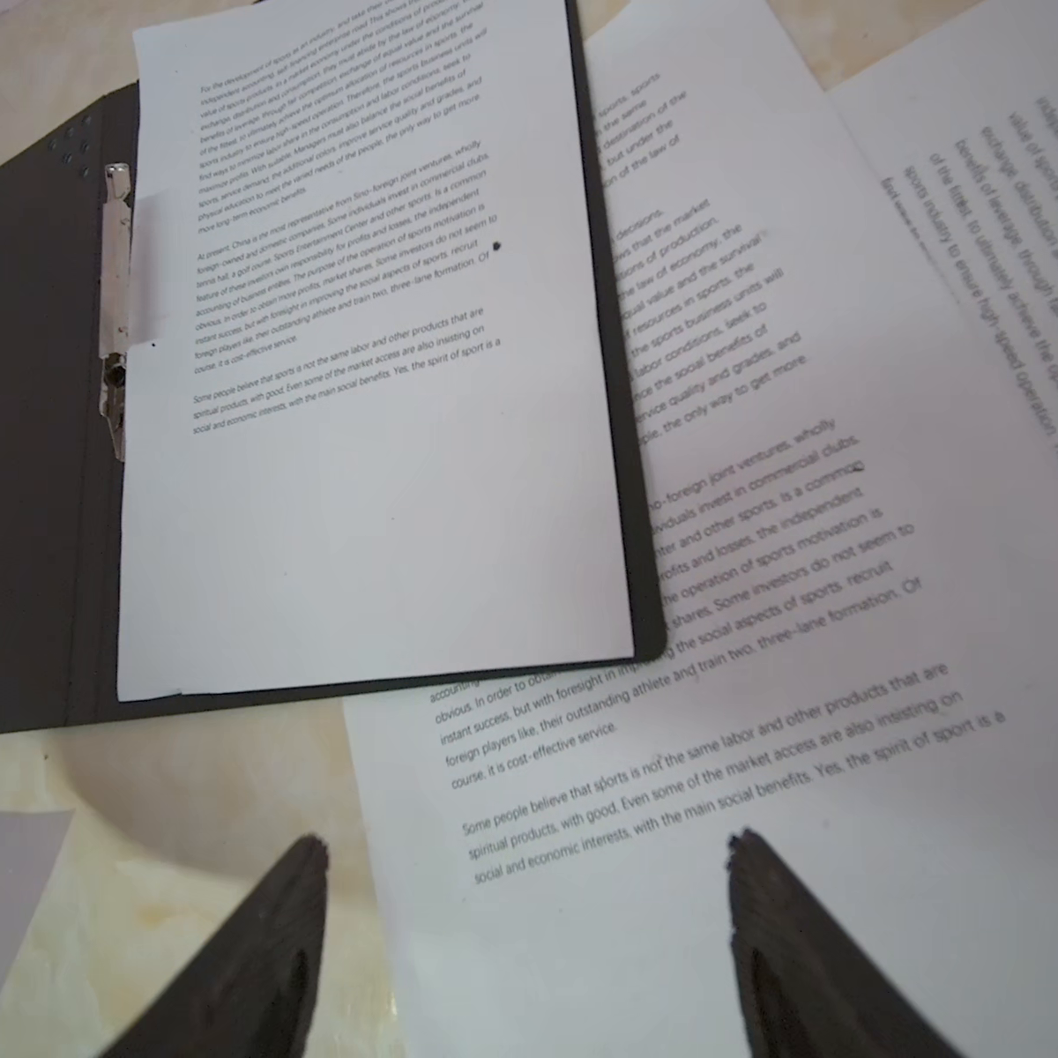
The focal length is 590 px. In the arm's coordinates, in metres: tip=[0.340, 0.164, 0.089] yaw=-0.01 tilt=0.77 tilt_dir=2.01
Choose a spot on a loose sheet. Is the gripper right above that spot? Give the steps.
Loose sheet: pixel (779, 642)
Going straight down, the gripper lands at: (624, 781)
Error right in the image ≈ 0.043 m
Error up in the image ≈ 0.035 m
Image right, in the arm's axes = (cos(yaw), sin(yaw)) = (cos(-0.01), sin(-0.01)) = (1.000, -0.010)
Image up, in the arm's axes = (-sin(yaw), cos(yaw)) = (0.010, 1.000)
Move = error right × image right + error up × image up = 0.043 × (1.000, -0.010) + 0.035 × (0.010, 1.000) = (0.043, 0.035) m
Target = tip + move = (0.340, 0.164) + (0.043, 0.035) = (0.383, 0.199) m
Distance to move = √(0.043² + 0.035²) = 0.055 m
Lined up (within 0.02 m)? 0.055 ≥ 0.02, so no
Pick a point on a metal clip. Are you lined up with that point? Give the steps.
Metal clip: pixel (115, 274)
Going straight down, the gripper lands at: (624, 781)
Error right in the image ≈ -0.244 m
Error up in the image ≈ 0.209 m
Image right, in the arm's axes = (cos(yaw), sin(yaw)) = (cos(-0.01), sin(-0.01)) = (1.000, -0.010)
Image up, in the arm's axes = (-sin(yaw), cos(yaw)) = (0.010, 1.000)
Move = error right × image right + error up × image up = -0.244 × (1.000, -0.010) + 0.209 × (0.010, 1.000) = (-0.242, 0.211) m
Target = tip + move = (0.340, 0.164) + (-0.242, 0.211) = (0.098, 0.375) m
Distance to move = √((-0.242)² + 0.211²) = 0.321 m
Lined up (within 0.02 m)? 0.321 ≥ 0.02, so no
